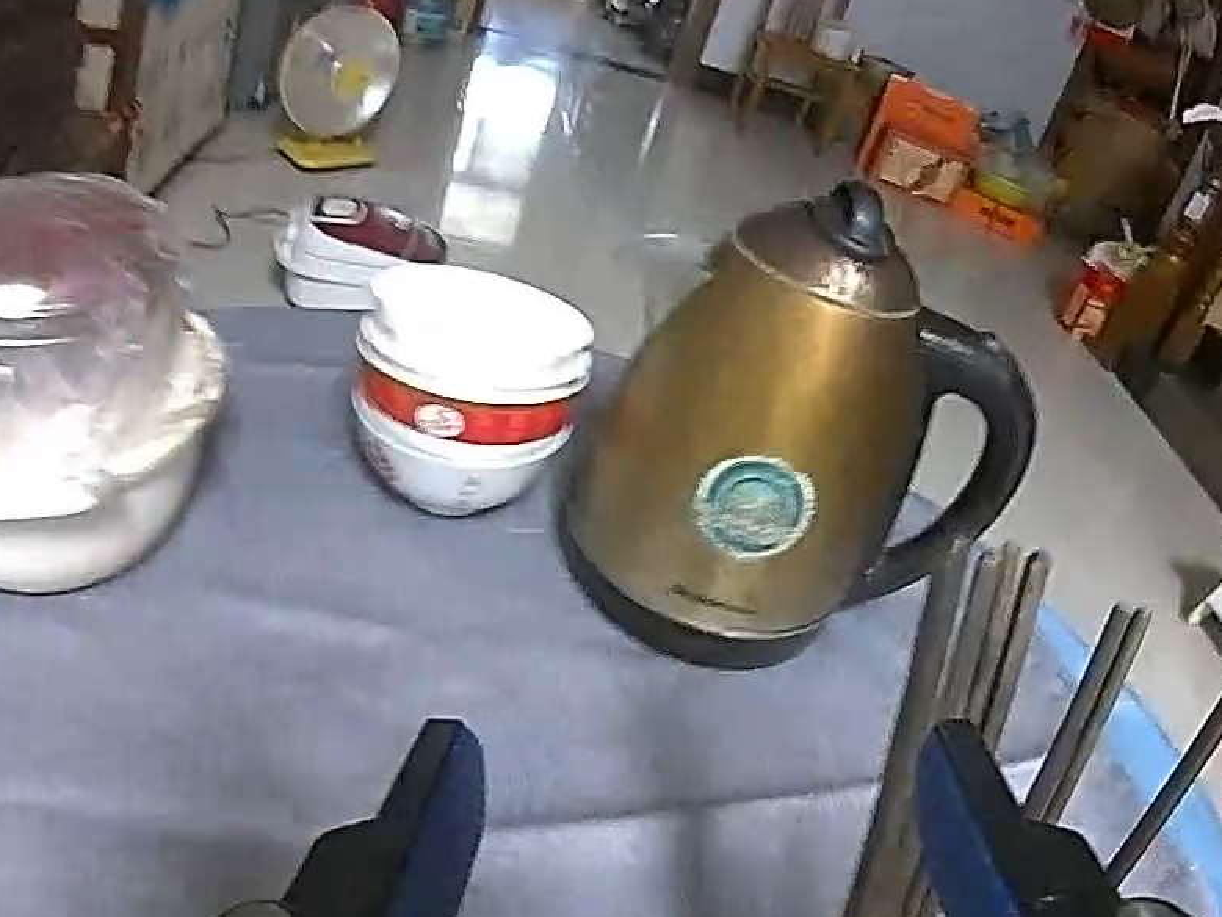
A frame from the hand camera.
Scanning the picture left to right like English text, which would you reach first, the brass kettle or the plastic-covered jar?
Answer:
the plastic-covered jar
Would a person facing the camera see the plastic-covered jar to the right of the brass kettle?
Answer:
yes
